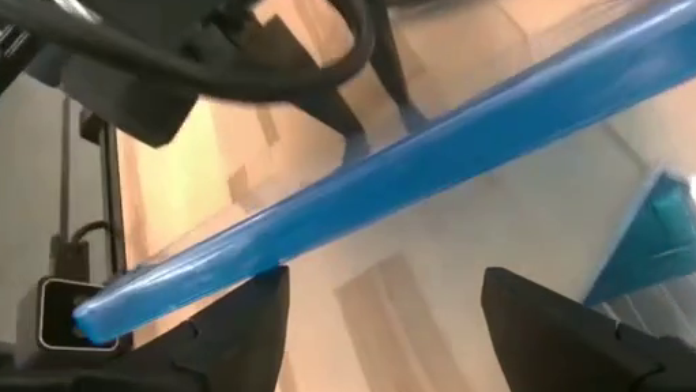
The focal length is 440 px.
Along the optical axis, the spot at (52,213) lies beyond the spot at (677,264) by 201.5cm.
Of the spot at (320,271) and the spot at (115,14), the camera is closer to the spot at (115,14).
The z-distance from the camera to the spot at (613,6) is 18.3cm.
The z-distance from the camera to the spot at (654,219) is 14.8cm.
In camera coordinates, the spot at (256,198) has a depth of 25.2cm.
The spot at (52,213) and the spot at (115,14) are 245.4cm apart.
